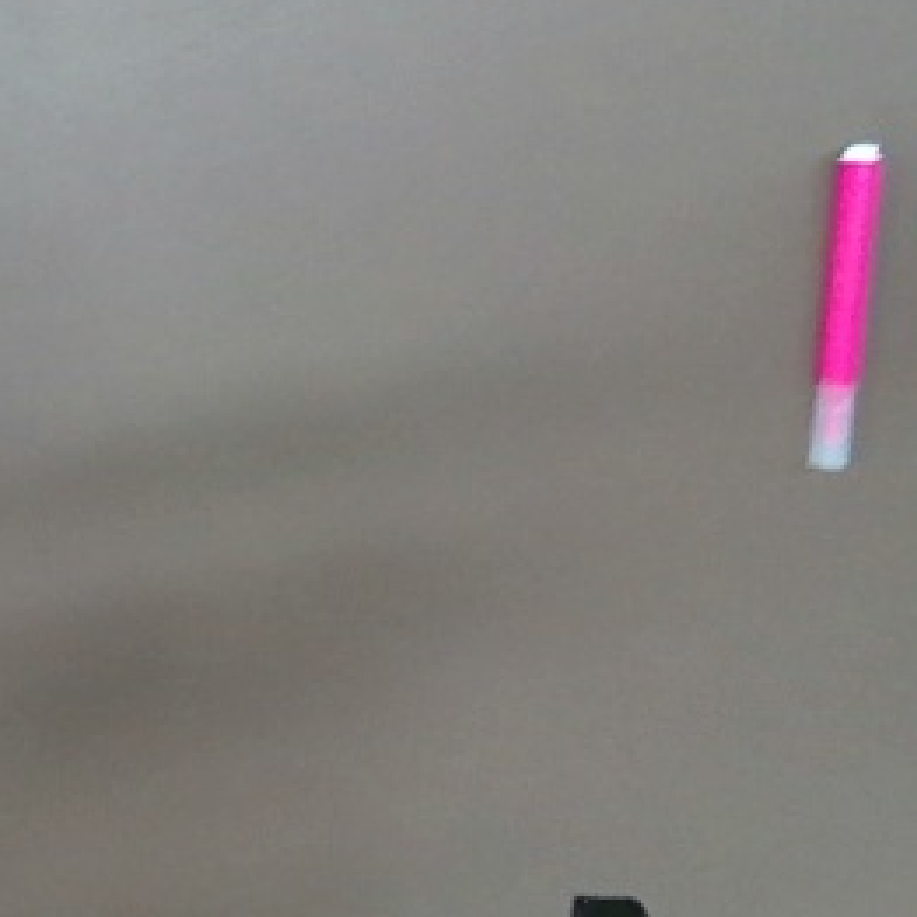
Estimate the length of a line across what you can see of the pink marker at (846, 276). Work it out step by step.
Actual size ≈ 13.5 cm
Endpoints: (826, 471), (861, 144)
Apparent size = sqrt((861 - 826)^2 + (471 - 144)^2) = 329 px
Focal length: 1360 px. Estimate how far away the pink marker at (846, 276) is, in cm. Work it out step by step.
Distance from the camera = focal length * actual size / apparent size = 1360 * 13.5 / 329 = 55.8 cm
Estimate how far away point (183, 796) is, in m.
0.570
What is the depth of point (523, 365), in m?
0.547
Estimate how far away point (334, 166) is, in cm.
52.5
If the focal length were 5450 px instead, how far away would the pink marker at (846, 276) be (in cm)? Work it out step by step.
Distance from the camera = focal length * actual size / apparent size = 5450 * 13.5 / 329 = 223.6 cm
